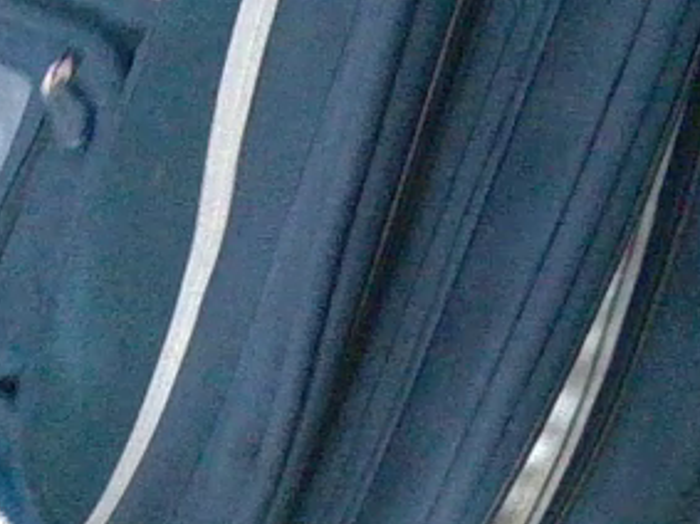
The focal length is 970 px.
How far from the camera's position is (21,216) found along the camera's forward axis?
1.036 ft

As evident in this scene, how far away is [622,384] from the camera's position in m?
0.15

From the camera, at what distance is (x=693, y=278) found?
148 mm

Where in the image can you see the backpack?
[421,186]

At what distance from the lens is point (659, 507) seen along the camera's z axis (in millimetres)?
153

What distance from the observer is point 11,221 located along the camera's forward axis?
321mm

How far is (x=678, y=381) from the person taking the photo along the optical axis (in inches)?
5.89

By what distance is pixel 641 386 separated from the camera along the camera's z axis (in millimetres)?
152
